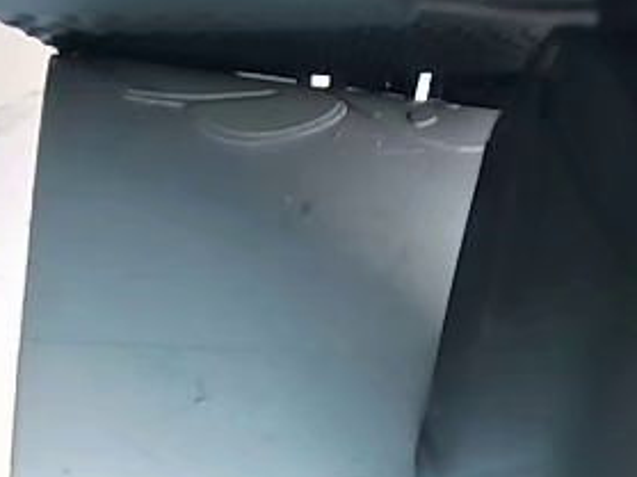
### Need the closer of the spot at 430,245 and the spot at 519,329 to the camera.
The spot at 519,329.

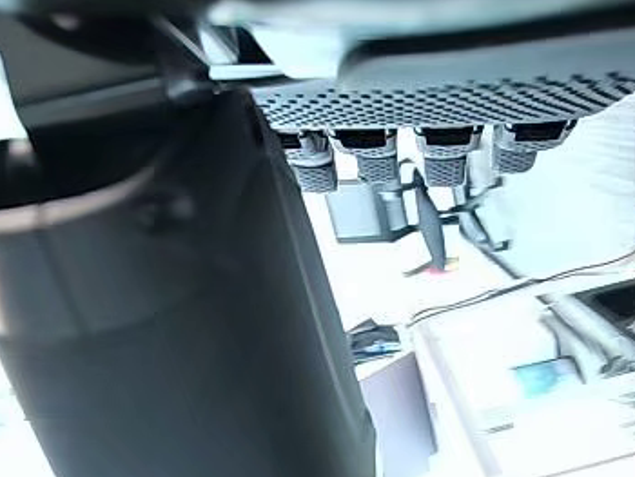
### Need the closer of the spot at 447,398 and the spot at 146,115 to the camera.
The spot at 146,115.

